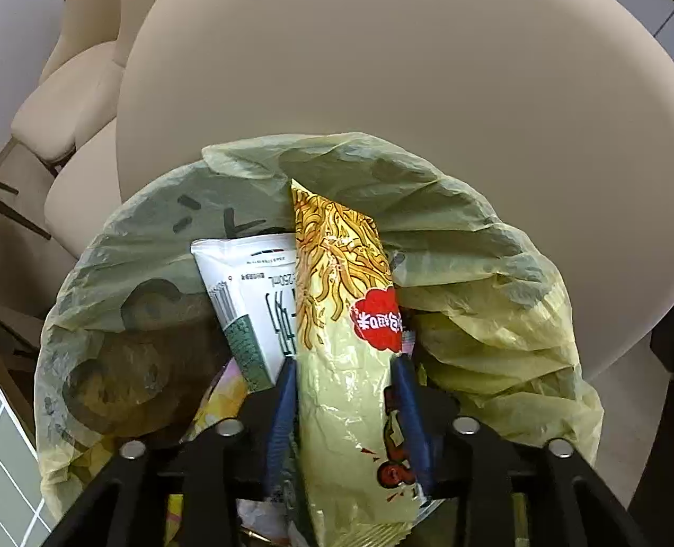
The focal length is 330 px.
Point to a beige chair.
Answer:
(400,82)

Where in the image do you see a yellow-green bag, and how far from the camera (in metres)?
[480, 273], 0.127 metres

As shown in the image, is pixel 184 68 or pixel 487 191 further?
pixel 487 191

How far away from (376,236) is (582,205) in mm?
108

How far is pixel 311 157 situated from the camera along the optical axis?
12.7 cm

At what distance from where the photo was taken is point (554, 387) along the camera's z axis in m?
0.105

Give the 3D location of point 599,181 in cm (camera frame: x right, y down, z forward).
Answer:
(12.6, -4.6, 11.5)

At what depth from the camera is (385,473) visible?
9.0 centimetres

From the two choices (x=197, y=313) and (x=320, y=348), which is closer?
(x=320, y=348)

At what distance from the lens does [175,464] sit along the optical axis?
6.5 cm

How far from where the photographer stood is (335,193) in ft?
0.449

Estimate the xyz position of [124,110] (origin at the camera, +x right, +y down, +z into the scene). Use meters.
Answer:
(-0.092, -0.071, 0.105)

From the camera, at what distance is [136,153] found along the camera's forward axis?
4.67 inches

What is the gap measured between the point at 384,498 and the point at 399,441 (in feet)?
0.068

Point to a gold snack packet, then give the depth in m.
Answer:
(347,352), 0.107 m

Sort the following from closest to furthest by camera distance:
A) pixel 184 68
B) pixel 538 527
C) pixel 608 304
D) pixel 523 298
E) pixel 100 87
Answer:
pixel 538 527
pixel 184 68
pixel 523 298
pixel 608 304
pixel 100 87

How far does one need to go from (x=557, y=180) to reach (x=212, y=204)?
15.4 cm

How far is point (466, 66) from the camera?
0.100m

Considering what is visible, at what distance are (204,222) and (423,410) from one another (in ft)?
0.353

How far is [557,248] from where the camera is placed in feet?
0.480
